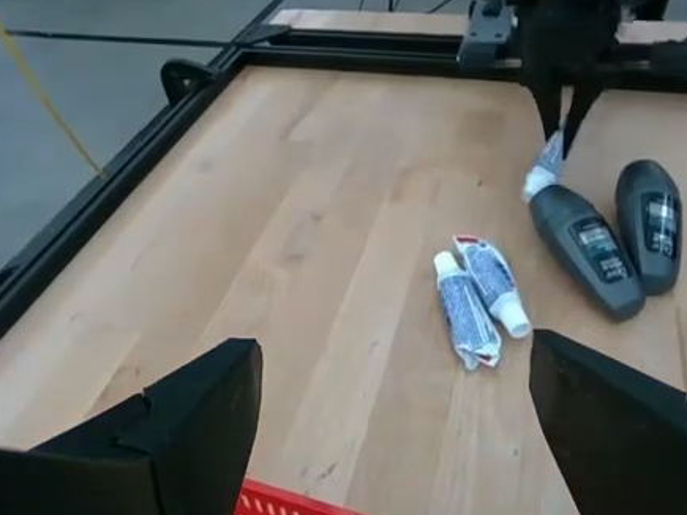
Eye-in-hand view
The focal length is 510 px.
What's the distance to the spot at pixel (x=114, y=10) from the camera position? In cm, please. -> 329.5 centimeters
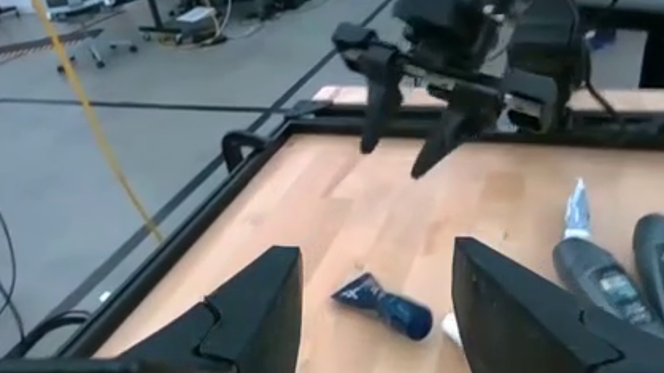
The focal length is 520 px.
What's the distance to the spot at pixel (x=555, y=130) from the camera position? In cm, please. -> 64.8 centimeters
